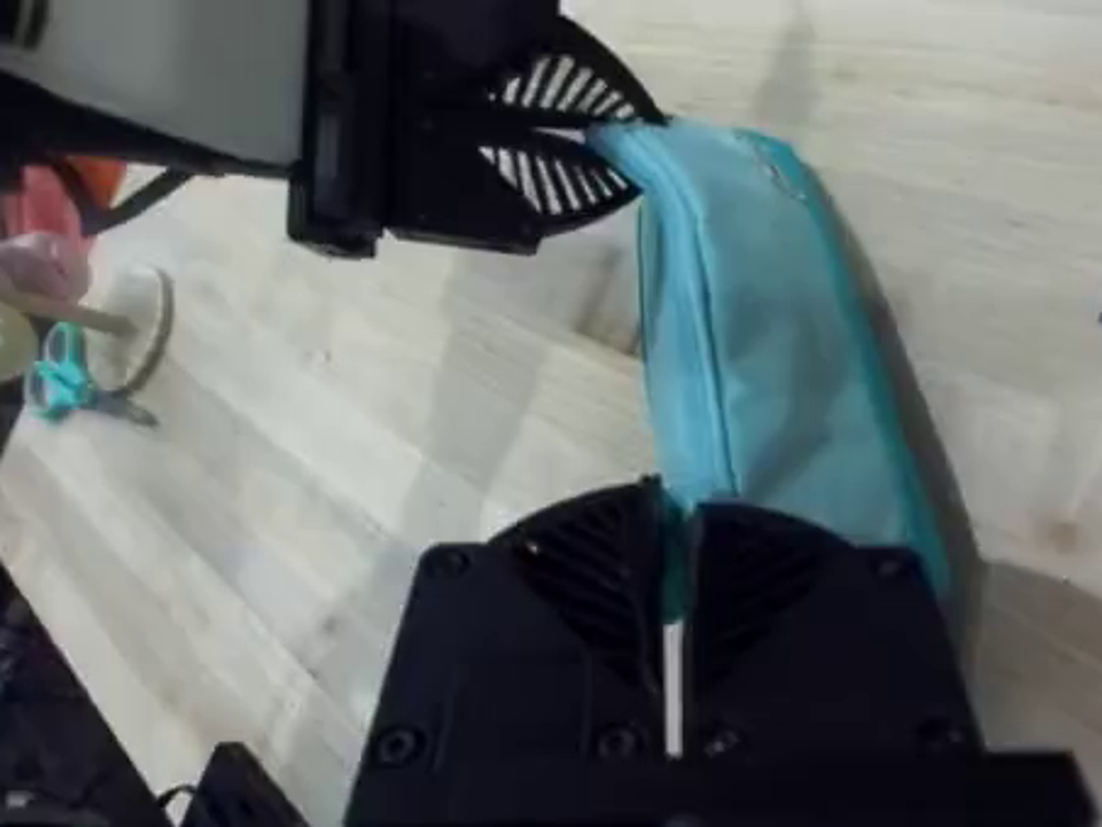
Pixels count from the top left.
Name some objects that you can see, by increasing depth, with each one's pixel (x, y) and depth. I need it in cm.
- cream round object: [145, 296]; 67.3 cm
- teal scissors: [59, 386]; 71.1 cm

